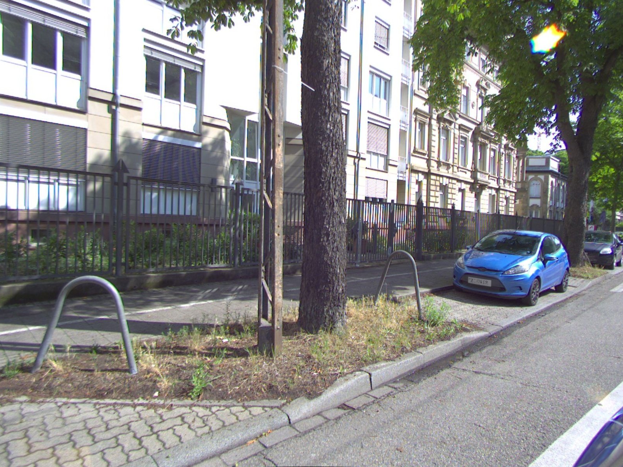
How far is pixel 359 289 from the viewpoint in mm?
7837

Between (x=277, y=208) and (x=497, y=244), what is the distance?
8204 millimetres

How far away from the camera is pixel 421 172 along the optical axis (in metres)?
25.1

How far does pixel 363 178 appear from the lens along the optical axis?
20.9 meters

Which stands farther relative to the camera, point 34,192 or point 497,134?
point 497,134

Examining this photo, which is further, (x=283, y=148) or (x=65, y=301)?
(x=65, y=301)

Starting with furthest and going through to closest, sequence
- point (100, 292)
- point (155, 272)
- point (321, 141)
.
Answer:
1. point (155, 272)
2. point (100, 292)
3. point (321, 141)

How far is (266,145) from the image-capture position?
399 centimetres

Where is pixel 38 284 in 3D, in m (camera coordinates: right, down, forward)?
(-4.21, 0.76, 5.97)

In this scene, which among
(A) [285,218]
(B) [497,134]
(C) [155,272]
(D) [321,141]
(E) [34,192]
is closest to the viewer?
(A) [285,218]

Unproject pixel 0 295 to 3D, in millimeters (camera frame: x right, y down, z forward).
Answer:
(-4551, 876, 5658)

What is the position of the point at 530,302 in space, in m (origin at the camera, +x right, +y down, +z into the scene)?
(4.46, 1.35, 7.92)

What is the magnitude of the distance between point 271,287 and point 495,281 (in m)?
4.44

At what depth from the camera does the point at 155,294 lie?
6.68 metres

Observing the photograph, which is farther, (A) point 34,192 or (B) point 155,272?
(A) point 34,192

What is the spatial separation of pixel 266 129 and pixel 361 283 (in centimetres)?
529

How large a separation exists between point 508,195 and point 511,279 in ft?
106

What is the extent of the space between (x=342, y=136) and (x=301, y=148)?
44.0ft

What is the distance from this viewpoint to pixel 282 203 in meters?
3.87

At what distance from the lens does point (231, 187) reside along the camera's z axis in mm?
15892

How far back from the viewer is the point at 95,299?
6175mm

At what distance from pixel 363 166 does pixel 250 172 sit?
20.4ft

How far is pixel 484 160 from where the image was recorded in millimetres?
31929
